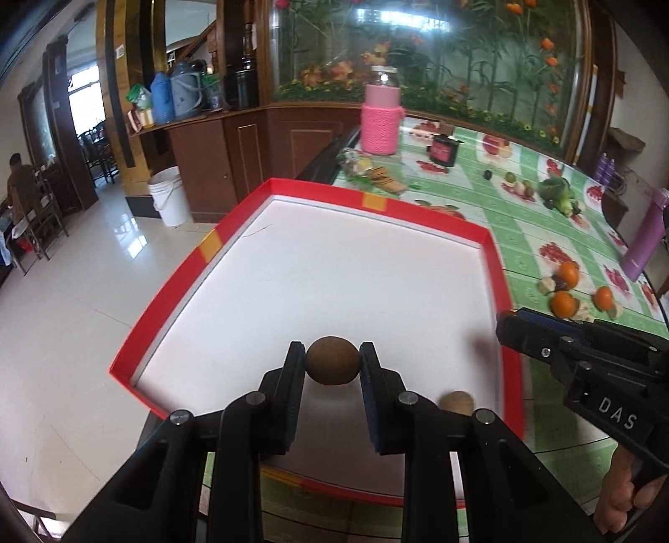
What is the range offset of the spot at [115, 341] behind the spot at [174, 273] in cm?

75.3

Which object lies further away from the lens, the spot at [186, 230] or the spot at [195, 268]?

spot at [186, 230]

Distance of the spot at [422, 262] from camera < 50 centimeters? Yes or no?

yes

